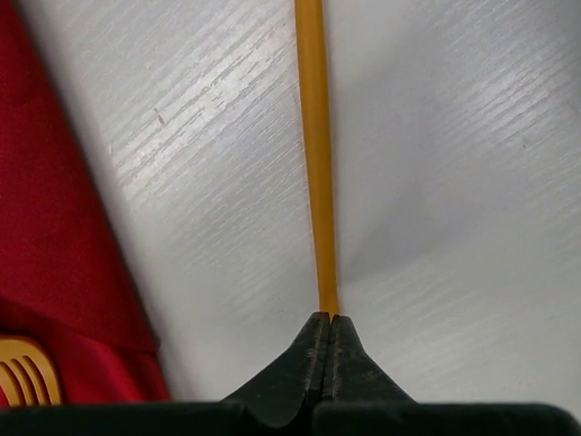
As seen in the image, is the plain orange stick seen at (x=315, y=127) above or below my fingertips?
above
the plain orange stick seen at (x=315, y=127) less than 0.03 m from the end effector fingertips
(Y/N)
N
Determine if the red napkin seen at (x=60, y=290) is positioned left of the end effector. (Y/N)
Y
